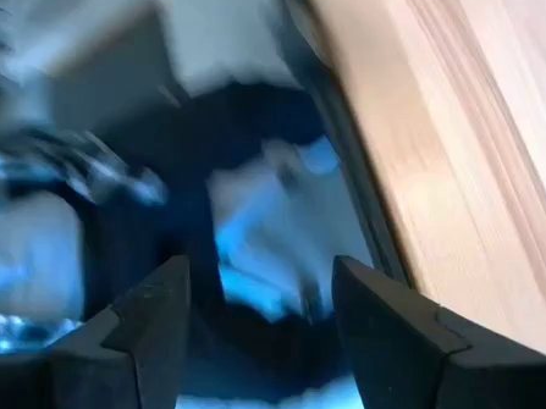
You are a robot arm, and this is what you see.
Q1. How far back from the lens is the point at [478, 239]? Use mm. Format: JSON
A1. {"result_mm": 302}

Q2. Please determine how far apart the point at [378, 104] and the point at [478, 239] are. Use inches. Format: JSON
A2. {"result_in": 5.1}

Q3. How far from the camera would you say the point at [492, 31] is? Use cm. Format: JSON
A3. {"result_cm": 30.4}

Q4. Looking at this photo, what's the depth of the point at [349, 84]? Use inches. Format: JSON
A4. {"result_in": 13.8}

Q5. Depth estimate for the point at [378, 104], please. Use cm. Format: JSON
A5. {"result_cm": 34.0}

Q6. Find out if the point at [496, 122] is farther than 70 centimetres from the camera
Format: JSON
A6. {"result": false}

